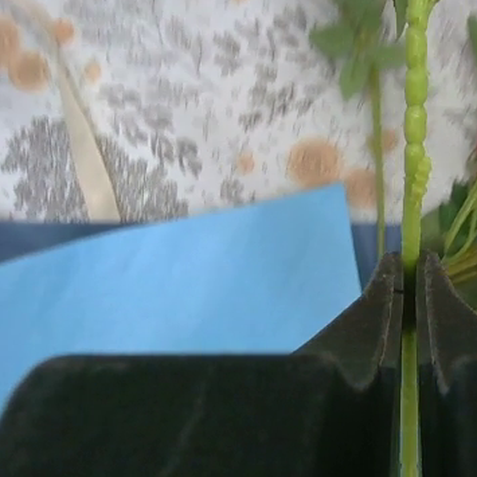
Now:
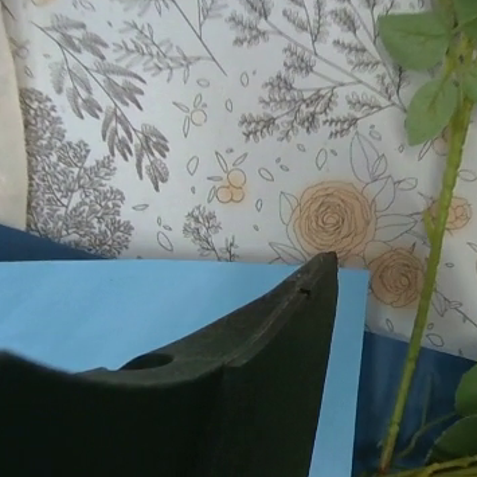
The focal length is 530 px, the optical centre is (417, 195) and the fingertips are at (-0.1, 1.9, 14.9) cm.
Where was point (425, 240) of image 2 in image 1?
[374, 160]
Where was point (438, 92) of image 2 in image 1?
[354, 67]
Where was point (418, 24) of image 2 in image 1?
[334, 30]
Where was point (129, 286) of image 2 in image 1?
[197, 233]
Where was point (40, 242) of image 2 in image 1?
[133, 225]
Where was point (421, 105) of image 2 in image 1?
[346, 78]
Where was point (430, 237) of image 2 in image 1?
[376, 157]
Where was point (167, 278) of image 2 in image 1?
[219, 222]
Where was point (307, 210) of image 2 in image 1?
[295, 162]
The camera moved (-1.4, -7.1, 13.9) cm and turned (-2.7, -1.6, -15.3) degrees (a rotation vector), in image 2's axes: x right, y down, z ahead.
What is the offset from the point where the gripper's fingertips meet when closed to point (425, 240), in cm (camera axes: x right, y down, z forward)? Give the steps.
Match in image 1: (374, 160)
Lens distortion: small
Corrected for the turn = (374, 160) rotated by (2.7, 1.6, 15.3) degrees = (403, 127)
Shift in y = 127 - 240 = -113 px
Pixels from centre = 127 - 195 = -68 px
Depth = (focal length * move down - pixels from centre * move ahead) / shift = (530 * (-7.1) - (-68) * 13.9) / (-113) = (-3763 - (-945.2)) / (-113) = -2817.8 / (-113) = 24.9 cm
Right of the camera = (x - centre x) * depth / focal length = (425 - 417) * 24.9 / 530 = 0.4 cm
Down from the camera = (y - centre y) * depth / focal length = (240 - 195) * 24.9 / 530 = 2.1 cm
From the fingertips = (right, down, depth) - fingertips = (0.4, 2.1, 24.9) - (-0.1, 1.9, 14.9) = (0.5, 0.2, 10.0) cm
Between the fingers? no
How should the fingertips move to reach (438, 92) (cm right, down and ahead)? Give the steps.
Match in image 1: (354, 67)
Lens distortion: small
Corrected for the turn = (354, 67) rotated by (2.7, 1.6, 15.3) degrees = (408, 30)
Shift in y = 30 - 92 = -62 px
Pixels from centre = 30 - 195 = -165 px
Depth = (focal length * move down - pixels from centre * move ahead) / shift = (530 * (-7.1) - (-165) * 13.9) / (-62) = (-3763 - (-2293.5)) / (-62) = -1469.5 / (-62) = 23.7 cm
Right of the camera = (x - centre x) * depth / focal length = (438 - 417) * 23.7 / 530 = 0.9 cm
Down from the camera = (y - centre y) * depth / focal length = (92 - 195) * 23.7 / 530 = -4.6 cm
From the fingertips = (right, down, depth) - fingertips = (0.9, -4.6, 23.7) - (-0.1, 1.9, 14.9) = (1.0, -6.5, 8.8) cm
Between the fingers? no
